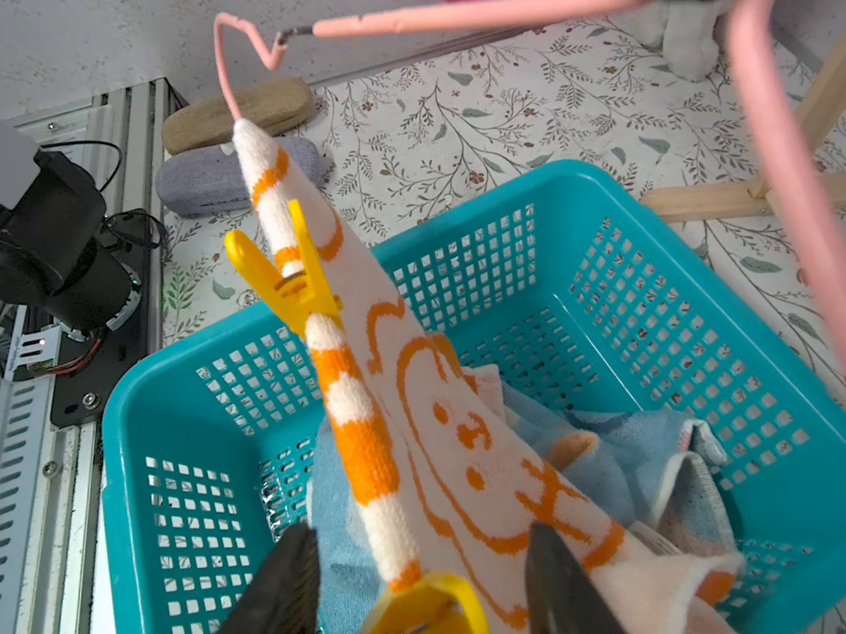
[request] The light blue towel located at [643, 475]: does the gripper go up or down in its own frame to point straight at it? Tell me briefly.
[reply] Shift down.
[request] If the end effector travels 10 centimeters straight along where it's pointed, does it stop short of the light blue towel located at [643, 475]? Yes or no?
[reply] Yes.
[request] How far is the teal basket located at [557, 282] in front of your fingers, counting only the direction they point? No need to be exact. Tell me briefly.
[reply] 30 centimeters from the fingertips.
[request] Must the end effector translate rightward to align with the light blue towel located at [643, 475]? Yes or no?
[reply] Yes.
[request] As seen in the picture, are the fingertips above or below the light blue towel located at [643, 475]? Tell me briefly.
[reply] In the picture, the fingertips are below the light blue towel located at [643, 475].
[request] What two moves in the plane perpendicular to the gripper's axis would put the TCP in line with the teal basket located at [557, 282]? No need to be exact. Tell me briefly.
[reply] Move 11 centimeters to the right and 11 centimeters down.
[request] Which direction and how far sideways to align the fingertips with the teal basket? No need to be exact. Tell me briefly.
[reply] Probably 11 centimeters to the right.
